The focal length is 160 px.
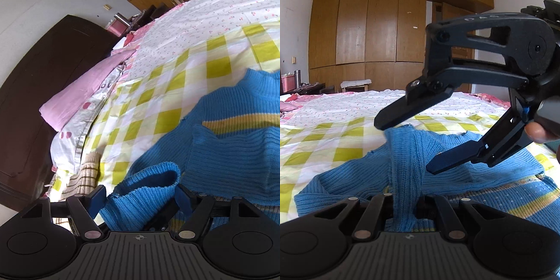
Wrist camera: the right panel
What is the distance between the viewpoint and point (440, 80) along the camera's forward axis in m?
0.091

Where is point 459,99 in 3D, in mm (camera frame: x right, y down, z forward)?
(241, -246, 944)

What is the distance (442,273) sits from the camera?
3.8 centimetres

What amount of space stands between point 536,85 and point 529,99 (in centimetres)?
1.6

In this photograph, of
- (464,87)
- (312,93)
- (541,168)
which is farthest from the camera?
(464,87)

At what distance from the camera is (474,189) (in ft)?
0.714

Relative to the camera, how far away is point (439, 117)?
0.586m

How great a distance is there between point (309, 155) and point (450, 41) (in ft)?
1.058

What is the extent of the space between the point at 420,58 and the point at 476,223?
8.002ft

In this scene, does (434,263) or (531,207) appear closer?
(434,263)

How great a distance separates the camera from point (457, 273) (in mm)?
38

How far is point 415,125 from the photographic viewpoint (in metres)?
0.471

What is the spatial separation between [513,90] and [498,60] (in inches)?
115.48

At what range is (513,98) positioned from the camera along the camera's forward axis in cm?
12.6

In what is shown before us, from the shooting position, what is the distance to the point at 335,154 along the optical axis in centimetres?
28.0

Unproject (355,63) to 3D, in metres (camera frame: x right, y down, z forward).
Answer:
(-0.876, -1.080, 1.934)

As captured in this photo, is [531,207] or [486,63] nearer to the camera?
[486,63]

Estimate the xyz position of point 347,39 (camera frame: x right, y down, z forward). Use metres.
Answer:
(-0.965, -1.420, 1.745)

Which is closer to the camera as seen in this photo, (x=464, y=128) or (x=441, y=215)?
(x=441, y=215)

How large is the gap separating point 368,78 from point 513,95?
2.258 m

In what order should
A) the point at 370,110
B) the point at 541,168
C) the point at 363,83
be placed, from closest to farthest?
the point at 541,168 < the point at 370,110 < the point at 363,83

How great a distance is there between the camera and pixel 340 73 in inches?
75.87

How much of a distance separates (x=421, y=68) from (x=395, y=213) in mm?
2417
